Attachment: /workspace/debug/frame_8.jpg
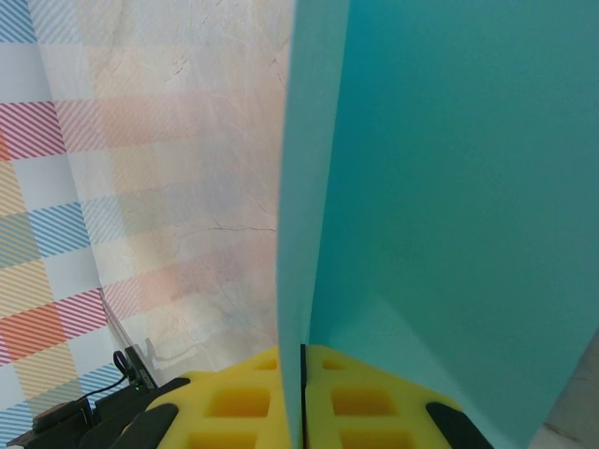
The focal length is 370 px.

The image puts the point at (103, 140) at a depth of 0.355 metres.
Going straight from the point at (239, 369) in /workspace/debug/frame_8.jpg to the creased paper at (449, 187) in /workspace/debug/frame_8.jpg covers 0.061 metres.
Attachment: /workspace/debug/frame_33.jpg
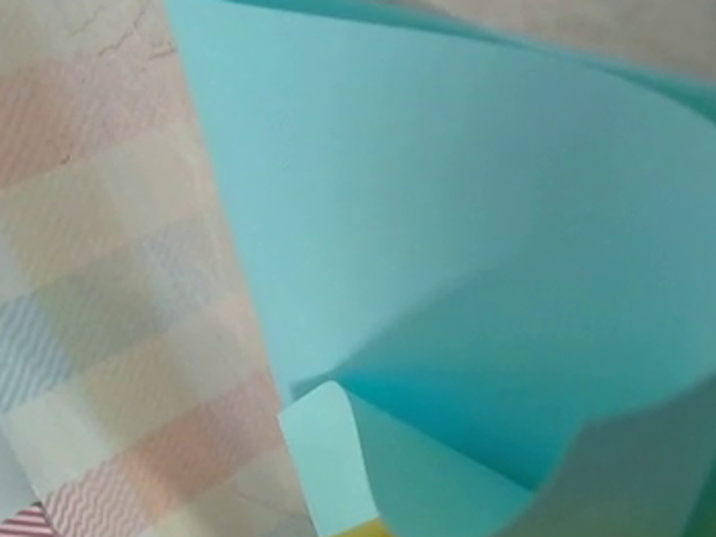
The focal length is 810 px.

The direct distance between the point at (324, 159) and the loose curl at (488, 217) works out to 0.021 metres.
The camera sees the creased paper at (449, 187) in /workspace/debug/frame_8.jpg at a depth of 0.083 metres.
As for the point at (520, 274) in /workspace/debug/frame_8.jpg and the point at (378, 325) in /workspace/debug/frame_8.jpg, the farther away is the point at (378, 325) in /workspace/debug/frame_8.jpg.
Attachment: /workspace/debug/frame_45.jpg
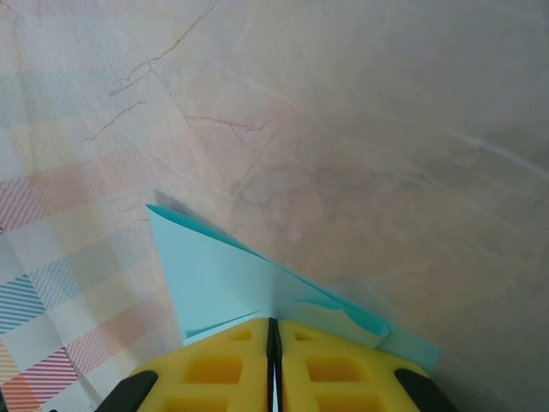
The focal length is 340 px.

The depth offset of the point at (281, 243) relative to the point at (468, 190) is 0.032 metres.
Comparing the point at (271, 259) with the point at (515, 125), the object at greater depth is the point at (271, 259).
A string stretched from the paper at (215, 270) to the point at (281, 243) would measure 0.032 metres.
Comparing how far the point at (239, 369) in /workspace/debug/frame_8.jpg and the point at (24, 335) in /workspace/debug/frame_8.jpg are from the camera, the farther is the point at (24, 335) in /workspace/debug/frame_8.jpg.
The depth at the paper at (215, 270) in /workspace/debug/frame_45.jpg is 0.103 metres.
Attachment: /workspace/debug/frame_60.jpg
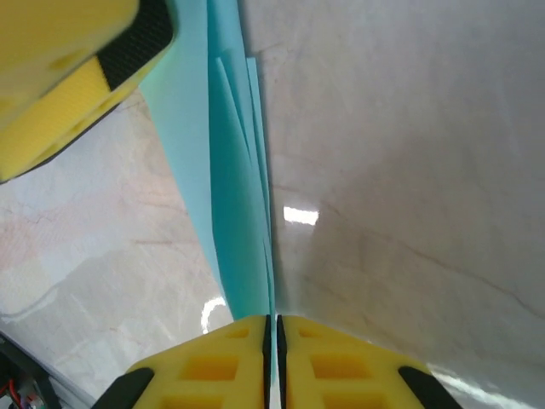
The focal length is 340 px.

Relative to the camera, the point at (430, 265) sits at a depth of 0.073 metres.
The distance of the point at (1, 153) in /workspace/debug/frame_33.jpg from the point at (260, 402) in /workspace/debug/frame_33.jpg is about 0.118 metres.
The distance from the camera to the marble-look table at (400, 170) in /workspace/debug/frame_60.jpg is 0.069 metres.
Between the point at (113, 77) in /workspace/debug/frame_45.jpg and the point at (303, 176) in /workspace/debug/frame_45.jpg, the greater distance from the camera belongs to the point at (113, 77) in /workspace/debug/frame_45.jpg.
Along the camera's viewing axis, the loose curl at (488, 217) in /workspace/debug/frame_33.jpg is 0.069 metres out.
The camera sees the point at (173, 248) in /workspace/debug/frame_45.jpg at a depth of 0.113 metres.
